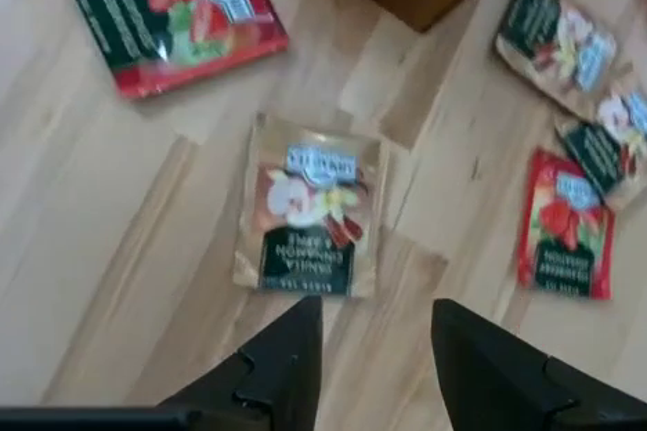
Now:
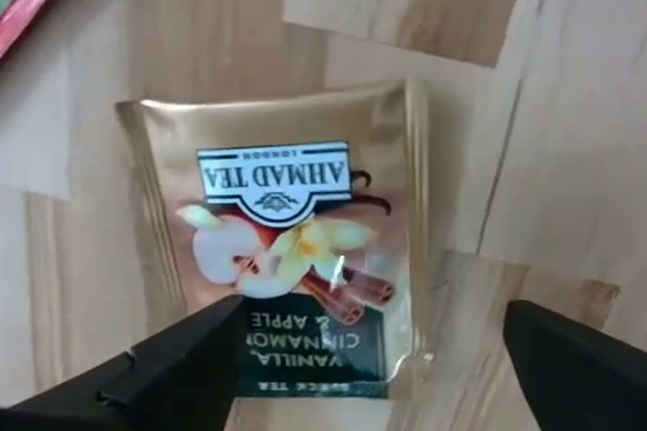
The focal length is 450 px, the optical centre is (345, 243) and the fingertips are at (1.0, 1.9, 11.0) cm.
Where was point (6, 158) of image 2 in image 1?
[179, 117]
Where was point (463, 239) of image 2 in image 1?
[392, 219]
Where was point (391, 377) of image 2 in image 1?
[353, 285]
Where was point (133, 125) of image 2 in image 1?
[263, 124]
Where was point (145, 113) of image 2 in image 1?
[269, 121]
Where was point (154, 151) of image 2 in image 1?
[266, 138]
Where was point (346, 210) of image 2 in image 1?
[351, 187]
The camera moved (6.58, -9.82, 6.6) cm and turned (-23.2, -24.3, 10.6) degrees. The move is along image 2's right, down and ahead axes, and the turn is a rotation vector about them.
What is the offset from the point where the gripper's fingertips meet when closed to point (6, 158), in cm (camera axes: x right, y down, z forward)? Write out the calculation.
Match in image 1: (179, 117)
Lens distortion: small
Without the rotation = (179, 117) rotated by (23.2, 24.3, -10.6) degrees = (324, -77)
Parallax in x = 324 - 6 = 318 px
Pixels from centre = 324 - 345 = -21 px
Depth = (focal length * move right - pixels from centre * move ahead) / parallax = (450 * 6.58 - (-21) * 6.6) / 318 = (2961 - (-138.6)) / 318 = 3099.6 / 318 = 9.7 cm
Right of the camera: about -7.5 cm
Down from the camera: about -1.9 cm
Offset = (right, down, depth) - fingertips = (-7.5, -1.9, 9.7) - (1.0, 1.9, 11.0) = (-8.5, -3.8, -1.3) cm
Between the fingers? no
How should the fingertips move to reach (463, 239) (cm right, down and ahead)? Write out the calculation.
Match in image 1: (392, 219)
Lens distortion: small
Without the rotation = (392, 219) rotated by (23.2, 24.3, -10.6) degrees = (603, -35)
Parallax in y = -35 - 239 = -274 px
Pixels from centre = -35 - 243 = -278 px
Depth = (focal length * move down - pixels from centre * move ahead) / parallax = (450 * (-9.82) - (-278) * 6.6) / (-274) = (-4419 - (-1834.8)) / (-274) = -2584.2 / (-274) = 9.4 cm
Right of the camera = (x - centre x) * depth / focal length = (463 - 345) * 9.4 / 450 = 2.5 cm
Down from the camera = (y - centre y) * depth / focal length = (239 - 243) * 9.4 / 450 = -0.1 cm
Offset = (right, down, depth) - fingertips = (2.5, -0.1, 9.4) - (1.0, 1.9, 11.0) = (1.5, -2.0, -1.6) cm
Between the fingers? no
